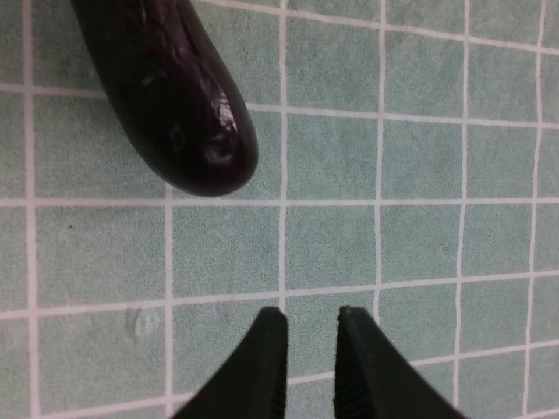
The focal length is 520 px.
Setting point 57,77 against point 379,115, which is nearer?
point 57,77

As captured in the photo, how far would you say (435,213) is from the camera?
0.817ft

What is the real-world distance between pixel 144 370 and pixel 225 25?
13.7 centimetres

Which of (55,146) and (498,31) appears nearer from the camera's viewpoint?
(55,146)

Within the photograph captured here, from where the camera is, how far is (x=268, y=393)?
80 mm

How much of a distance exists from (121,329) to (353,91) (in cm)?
13.6

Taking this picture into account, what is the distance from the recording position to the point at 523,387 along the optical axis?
0.278m

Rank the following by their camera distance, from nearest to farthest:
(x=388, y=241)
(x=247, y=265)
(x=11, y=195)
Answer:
(x=11, y=195), (x=247, y=265), (x=388, y=241)

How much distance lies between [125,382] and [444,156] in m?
0.171

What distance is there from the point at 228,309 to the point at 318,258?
4.5cm

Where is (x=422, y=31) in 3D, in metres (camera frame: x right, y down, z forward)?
(0.066, -0.082, 0.240)

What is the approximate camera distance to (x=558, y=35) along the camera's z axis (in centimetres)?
26.9

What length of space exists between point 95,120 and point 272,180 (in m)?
0.071

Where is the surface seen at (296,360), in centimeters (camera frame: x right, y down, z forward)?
(0.7, 6.6, 22.7)

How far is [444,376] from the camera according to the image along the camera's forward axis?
0.258 m

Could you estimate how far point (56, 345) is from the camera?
19.2 cm

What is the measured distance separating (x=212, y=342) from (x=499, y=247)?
152 millimetres

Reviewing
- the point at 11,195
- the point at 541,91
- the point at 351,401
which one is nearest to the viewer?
the point at 351,401

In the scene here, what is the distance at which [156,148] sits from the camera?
17.1cm

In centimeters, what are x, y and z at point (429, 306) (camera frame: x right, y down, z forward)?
(7.3, 4.7, 25.1)

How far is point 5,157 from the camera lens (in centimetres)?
18.4

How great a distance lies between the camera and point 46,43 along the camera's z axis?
0.186 meters

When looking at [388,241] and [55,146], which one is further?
[388,241]
